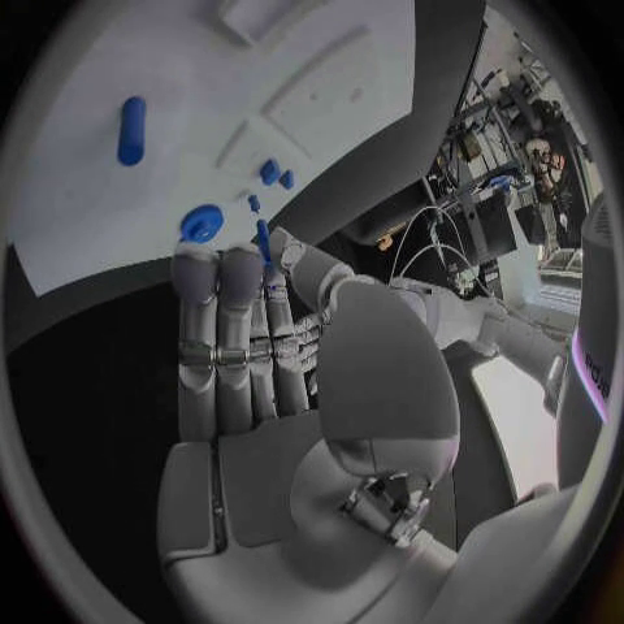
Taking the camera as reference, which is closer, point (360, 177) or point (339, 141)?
point (339, 141)

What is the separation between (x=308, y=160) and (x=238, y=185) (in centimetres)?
10.3

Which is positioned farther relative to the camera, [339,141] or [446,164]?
[446,164]

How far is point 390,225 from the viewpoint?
4.056 ft

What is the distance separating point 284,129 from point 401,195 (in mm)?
1255

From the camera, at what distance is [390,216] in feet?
3.826

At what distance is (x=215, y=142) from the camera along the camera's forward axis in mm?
121

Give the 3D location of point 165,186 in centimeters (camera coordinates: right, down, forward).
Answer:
(-14.5, -10.2, 12.5)

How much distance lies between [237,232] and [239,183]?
11.7 cm

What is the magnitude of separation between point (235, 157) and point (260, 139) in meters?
0.031

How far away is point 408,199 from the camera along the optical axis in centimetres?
105.7

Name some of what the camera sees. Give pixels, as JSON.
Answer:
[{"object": "small blue peg", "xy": [263, 239]}]

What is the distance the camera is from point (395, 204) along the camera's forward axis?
1.114 meters

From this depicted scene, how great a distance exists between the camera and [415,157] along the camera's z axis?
1.047 ft

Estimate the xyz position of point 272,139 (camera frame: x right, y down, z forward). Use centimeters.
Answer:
(-3.8, -15.0, 15.3)

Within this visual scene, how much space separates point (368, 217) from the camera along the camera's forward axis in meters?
1.229

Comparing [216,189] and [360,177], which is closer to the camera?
[216,189]

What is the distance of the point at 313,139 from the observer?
7.03 inches
